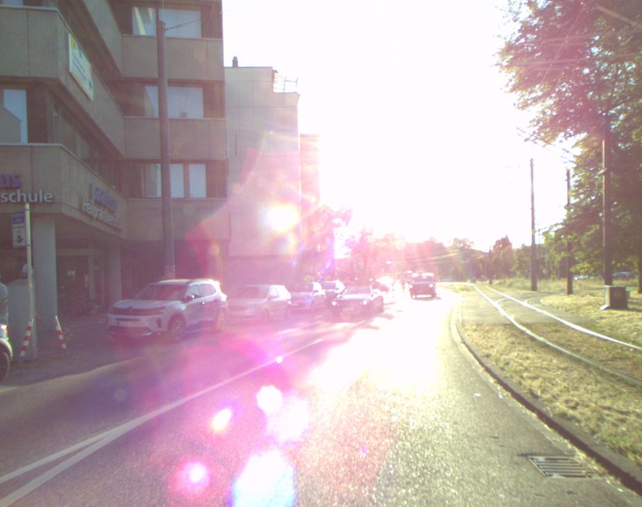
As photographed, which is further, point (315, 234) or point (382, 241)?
point (315, 234)

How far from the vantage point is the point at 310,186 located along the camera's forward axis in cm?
7270

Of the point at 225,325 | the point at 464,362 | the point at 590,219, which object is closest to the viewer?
the point at 464,362

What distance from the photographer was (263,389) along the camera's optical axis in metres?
7.57

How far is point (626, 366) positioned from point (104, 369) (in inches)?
386

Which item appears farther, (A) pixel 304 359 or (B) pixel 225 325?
(B) pixel 225 325

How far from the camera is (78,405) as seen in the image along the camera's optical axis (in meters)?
6.95

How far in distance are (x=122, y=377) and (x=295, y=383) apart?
3298 mm

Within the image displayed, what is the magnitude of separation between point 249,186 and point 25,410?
3402cm

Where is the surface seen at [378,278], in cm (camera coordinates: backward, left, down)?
(-6228, -710, 319)

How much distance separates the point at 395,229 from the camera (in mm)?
62941

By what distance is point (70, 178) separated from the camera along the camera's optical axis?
15440 mm

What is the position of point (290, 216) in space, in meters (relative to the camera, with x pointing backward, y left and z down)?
(-39.92, 2.41, -2.82)

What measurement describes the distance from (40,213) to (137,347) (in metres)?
5.01

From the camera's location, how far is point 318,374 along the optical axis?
8875 millimetres

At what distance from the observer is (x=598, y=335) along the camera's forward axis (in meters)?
13.0

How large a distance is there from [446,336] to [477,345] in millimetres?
2382

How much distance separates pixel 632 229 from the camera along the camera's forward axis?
21.0m

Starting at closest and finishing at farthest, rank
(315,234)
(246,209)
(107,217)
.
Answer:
(107,217) → (246,209) → (315,234)

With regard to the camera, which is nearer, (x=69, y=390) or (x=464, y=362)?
(x=69, y=390)

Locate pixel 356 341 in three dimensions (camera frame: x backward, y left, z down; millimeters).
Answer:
(-13294, -961, 2380)

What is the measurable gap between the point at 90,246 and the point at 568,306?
21.1 m

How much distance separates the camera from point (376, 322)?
18.6 m
